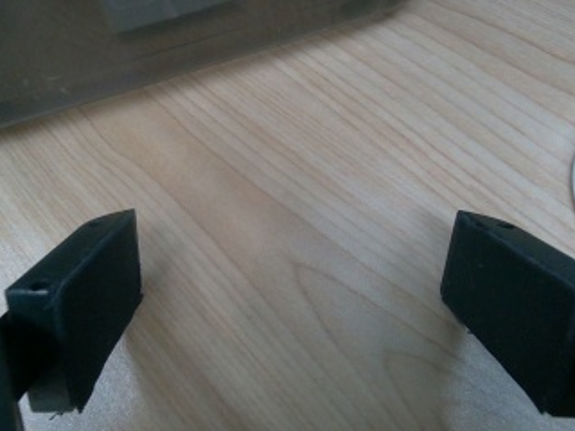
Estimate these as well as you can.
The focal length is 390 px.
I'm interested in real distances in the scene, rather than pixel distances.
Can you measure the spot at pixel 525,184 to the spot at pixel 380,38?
7.4 centimeters
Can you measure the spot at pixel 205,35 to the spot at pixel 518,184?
11.4 centimeters
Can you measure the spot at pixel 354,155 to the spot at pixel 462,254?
4.9 centimeters
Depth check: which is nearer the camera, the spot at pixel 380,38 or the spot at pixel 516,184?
the spot at pixel 516,184
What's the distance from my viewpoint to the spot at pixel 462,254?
8.7 centimeters
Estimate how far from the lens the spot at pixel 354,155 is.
12.4 centimeters
